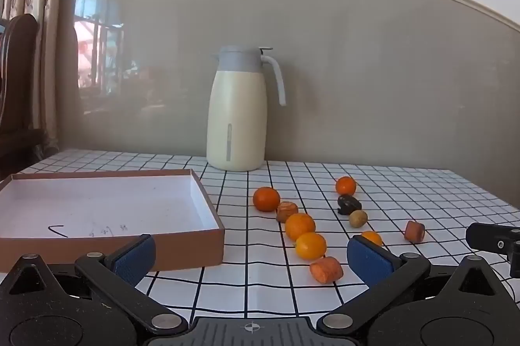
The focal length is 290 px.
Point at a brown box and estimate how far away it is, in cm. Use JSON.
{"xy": [97, 210], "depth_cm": 39.7}
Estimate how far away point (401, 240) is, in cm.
37.4
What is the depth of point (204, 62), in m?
0.707
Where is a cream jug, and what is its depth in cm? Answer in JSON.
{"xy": [237, 116], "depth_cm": 60.3}
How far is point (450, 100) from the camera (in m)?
0.728
